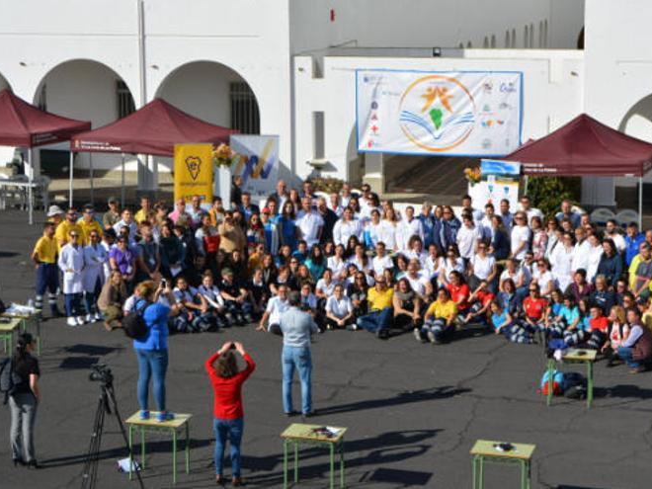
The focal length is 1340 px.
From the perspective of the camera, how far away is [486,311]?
1998 centimetres

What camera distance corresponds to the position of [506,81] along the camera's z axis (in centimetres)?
2672

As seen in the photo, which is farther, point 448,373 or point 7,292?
point 7,292

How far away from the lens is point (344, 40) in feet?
104

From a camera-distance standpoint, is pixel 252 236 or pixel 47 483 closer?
pixel 47 483

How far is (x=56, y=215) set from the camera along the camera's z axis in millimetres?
21814

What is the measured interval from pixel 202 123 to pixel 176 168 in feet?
7.85

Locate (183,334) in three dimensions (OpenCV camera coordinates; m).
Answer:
(-2.12, 1.33, 19.92)

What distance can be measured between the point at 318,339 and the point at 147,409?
14.0ft

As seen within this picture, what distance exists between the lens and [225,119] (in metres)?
32.3

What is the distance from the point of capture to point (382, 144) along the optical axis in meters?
27.9

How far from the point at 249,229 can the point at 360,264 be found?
2.34 m

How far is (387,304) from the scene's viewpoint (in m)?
19.8

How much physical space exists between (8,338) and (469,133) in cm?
1185

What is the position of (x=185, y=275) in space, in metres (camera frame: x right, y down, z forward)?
(-2.22, 0.48, 21.20)

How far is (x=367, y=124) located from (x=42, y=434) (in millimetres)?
13786

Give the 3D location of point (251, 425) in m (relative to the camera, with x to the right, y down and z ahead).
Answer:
(-0.88, 2.13, 15.80)

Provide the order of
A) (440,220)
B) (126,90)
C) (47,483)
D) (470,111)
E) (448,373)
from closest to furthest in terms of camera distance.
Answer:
(47,483) → (448,373) → (440,220) → (470,111) → (126,90)

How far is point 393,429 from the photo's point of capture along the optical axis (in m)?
15.6

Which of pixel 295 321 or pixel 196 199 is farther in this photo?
pixel 196 199

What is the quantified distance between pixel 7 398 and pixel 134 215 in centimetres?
944

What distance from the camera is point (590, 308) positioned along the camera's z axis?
18.8m

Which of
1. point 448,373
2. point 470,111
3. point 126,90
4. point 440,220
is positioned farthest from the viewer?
point 126,90
